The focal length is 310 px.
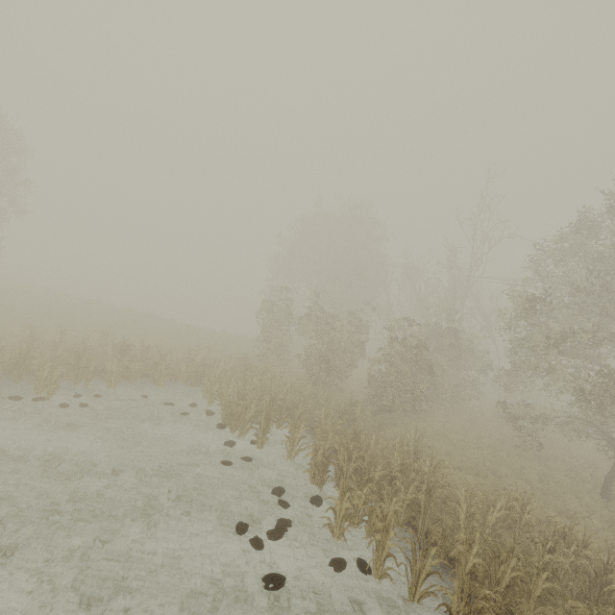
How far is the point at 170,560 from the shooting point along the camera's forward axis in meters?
6.89

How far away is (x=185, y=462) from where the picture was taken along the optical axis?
10266 millimetres

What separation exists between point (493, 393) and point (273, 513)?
30224 millimetres

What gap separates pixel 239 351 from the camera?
78.5ft

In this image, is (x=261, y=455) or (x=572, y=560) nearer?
(x=572, y=560)

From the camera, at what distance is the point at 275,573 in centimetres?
677

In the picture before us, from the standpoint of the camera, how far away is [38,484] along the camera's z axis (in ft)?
26.3

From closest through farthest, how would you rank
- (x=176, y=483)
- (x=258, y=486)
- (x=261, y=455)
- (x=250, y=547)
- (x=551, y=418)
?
(x=250, y=547) < (x=176, y=483) < (x=258, y=486) < (x=261, y=455) < (x=551, y=418)

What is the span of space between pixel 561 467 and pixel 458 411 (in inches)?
247

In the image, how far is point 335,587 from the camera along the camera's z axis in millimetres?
7125

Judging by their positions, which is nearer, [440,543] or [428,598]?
[428,598]

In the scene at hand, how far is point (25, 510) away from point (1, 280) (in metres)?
35.0

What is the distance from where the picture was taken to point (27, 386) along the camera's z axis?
12.4 m

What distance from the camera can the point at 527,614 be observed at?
21.7 feet

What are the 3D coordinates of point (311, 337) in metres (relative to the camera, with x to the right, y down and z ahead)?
(0.27, 1.90, 19.27)

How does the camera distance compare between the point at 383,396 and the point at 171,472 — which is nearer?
the point at 171,472

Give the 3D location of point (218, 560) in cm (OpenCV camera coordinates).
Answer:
(-207, 589, 715)

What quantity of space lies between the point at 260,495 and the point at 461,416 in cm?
1609

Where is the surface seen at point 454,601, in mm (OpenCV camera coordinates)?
(2841, 5691, 5961)

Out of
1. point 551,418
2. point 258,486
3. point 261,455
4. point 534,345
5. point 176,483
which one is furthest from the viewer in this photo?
point 551,418
